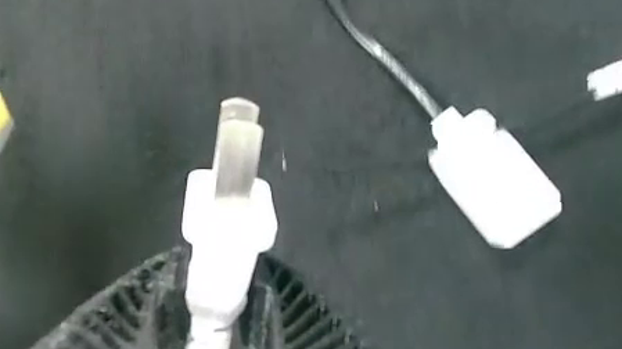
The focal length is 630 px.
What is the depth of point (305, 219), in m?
0.279
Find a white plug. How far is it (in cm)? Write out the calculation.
Pixel: (486, 172)
Opposite edges: (439, 116), (535, 231)
Size in pixels = sqrt((535 - 439)**2 + (231 - 116)**2) = 150 px
Actual size ~ 5.9 cm
Distance from the camera = focal length * actual size / size in pixels = 630 * 5.9 / 150 = 24.8 cm
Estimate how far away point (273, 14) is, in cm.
28.2
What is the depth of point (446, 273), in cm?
27.0
